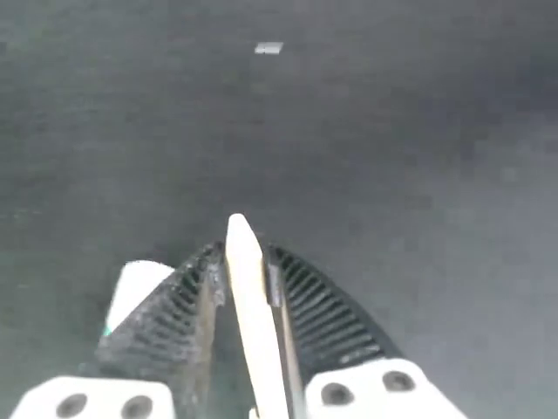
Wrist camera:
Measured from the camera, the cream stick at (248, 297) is one hundred thirty-two millimetres away.
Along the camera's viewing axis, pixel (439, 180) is one hundred fifty-two millimetres out.
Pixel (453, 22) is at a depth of one hundred thirty-three millimetres.
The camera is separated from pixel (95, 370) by eighty-two millimetres.
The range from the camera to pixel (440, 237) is one hundred sixty-two millimetres.
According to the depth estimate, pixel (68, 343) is one hundred fifty-three millimetres from the camera.
